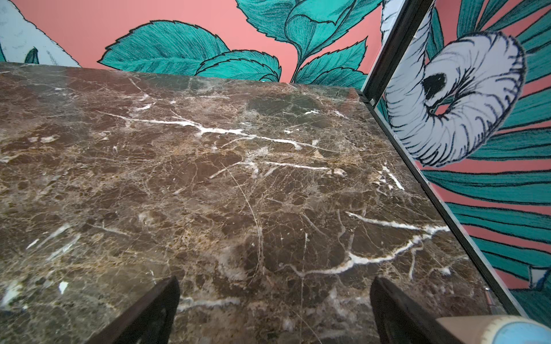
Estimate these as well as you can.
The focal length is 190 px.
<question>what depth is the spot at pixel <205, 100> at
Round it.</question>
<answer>about 12 inches</answer>
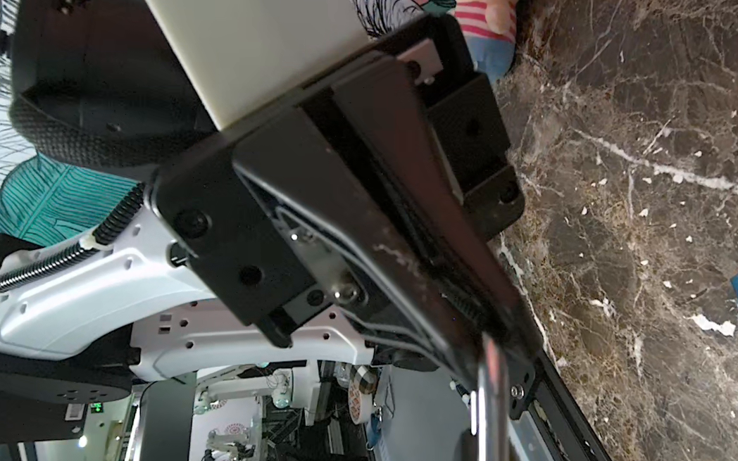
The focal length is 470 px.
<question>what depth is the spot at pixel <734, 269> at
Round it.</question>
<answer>about 10 inches</answer>
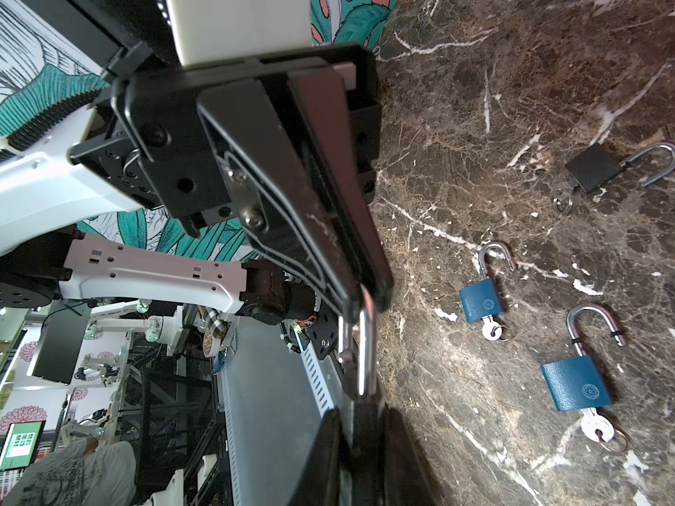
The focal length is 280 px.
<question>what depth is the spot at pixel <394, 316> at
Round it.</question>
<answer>about 15 inches</answer>
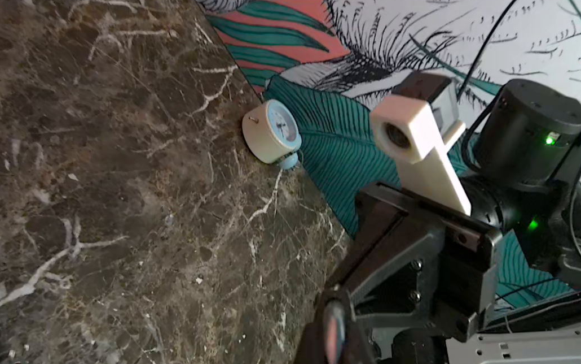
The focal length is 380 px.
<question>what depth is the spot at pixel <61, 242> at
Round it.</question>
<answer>about 14 inches</answer>
